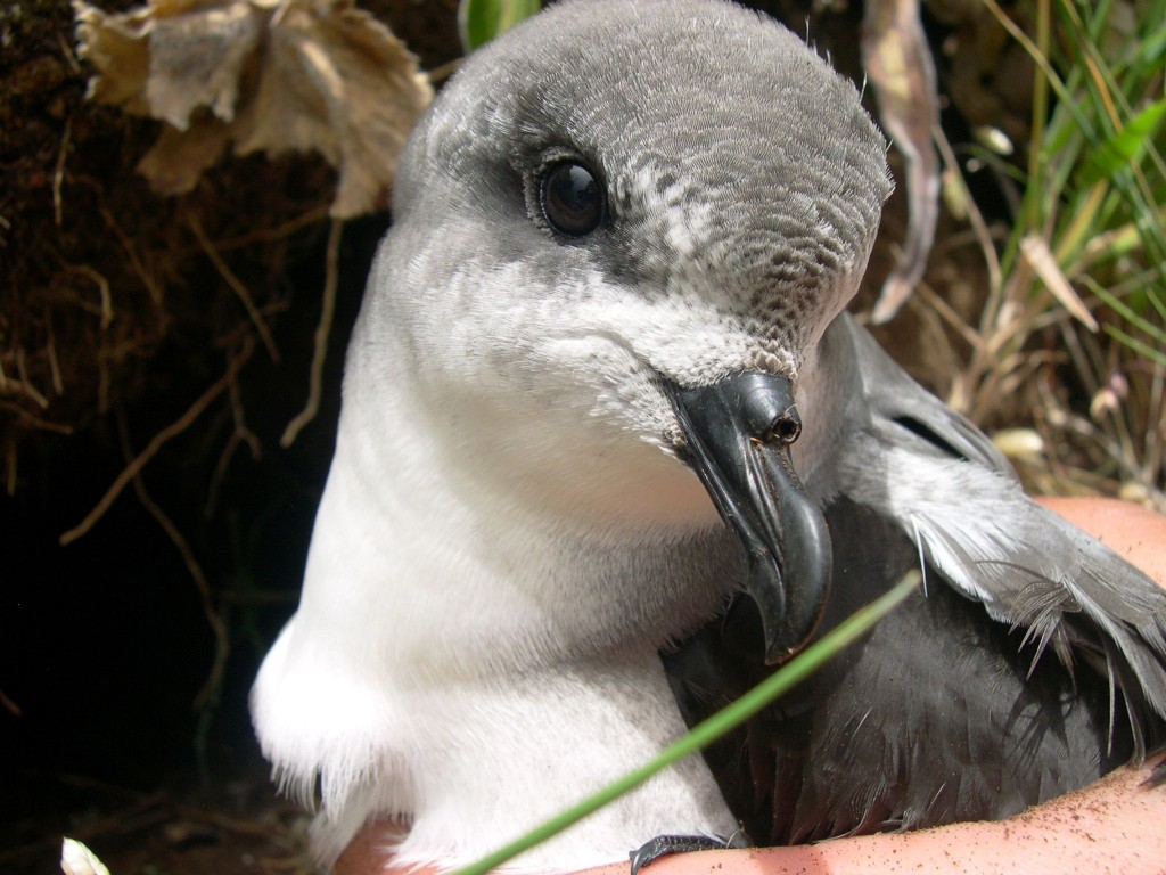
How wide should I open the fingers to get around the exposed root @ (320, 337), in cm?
0.2 centimetres

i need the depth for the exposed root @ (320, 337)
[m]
0.285 metres

